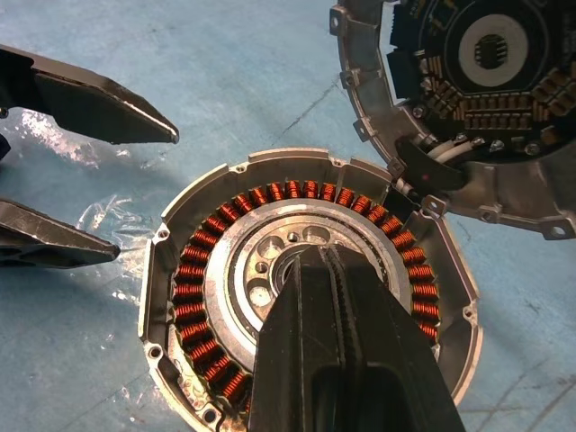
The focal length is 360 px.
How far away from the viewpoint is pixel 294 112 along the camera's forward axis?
0.593 ft

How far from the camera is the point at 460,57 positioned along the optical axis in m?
0.086

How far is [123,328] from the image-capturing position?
11.8cm

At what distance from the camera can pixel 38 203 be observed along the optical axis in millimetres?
142

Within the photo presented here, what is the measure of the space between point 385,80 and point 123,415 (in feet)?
0.416

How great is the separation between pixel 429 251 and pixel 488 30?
6.2 cm

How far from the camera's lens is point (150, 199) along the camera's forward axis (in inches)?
5.79

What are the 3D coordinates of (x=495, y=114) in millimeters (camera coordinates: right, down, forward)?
(52, -25, 87)

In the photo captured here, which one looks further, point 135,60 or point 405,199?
point 135,60

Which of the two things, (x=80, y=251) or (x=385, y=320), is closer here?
(x=385, y=320)

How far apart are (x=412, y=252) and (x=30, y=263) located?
0.125 meters

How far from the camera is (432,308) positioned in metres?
0.100

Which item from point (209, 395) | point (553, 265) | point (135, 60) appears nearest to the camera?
point (209, 395)

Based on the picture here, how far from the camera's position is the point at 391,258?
0.107 m

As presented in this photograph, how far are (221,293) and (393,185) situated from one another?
0.065m

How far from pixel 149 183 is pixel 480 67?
0.127 metres

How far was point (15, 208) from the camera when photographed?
104 mm

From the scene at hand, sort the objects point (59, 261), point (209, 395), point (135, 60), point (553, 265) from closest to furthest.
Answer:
point (209, 395), point (59, 261), point (553, 265), point (135, 60)

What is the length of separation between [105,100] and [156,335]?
0.089 meters

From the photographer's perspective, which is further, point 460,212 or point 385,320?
point 460,212

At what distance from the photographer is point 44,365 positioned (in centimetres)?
11.0

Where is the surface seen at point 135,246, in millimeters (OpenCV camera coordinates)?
(-57, 11, 135)

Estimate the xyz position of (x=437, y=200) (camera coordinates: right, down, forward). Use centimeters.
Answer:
(4.6, -0.5, 10.7)
